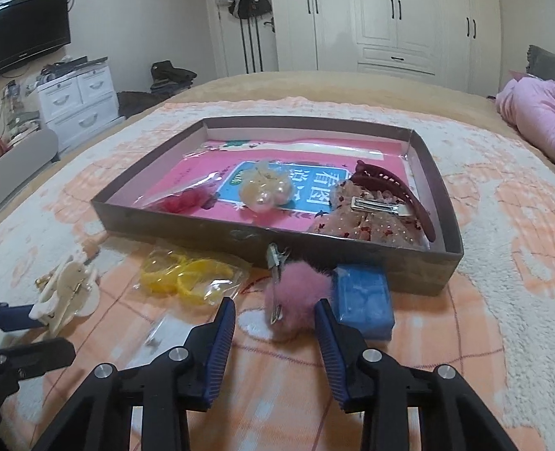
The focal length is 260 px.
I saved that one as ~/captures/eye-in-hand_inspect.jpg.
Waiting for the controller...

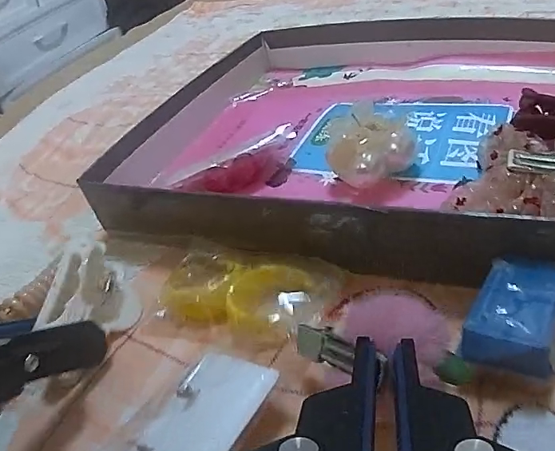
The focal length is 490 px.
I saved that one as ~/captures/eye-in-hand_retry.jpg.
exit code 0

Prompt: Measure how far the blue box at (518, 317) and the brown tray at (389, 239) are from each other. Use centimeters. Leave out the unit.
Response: 6.1

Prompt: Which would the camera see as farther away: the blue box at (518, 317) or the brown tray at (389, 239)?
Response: brown tray

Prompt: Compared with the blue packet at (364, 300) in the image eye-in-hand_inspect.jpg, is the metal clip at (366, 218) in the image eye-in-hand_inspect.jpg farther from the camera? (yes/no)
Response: yes

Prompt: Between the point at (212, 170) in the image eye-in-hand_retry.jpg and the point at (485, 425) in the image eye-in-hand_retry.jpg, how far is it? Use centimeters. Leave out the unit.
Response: 19.4

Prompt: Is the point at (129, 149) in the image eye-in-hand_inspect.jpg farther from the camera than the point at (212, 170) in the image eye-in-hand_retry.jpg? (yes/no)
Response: yes

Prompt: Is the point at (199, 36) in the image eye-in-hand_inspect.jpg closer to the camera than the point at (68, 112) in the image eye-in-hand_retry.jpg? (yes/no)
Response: no

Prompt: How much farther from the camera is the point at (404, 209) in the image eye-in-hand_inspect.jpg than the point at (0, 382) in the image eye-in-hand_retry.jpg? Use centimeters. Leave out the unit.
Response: 3.1

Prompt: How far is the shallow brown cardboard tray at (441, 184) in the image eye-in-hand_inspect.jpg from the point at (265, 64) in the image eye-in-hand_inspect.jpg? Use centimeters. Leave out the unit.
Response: 325.6

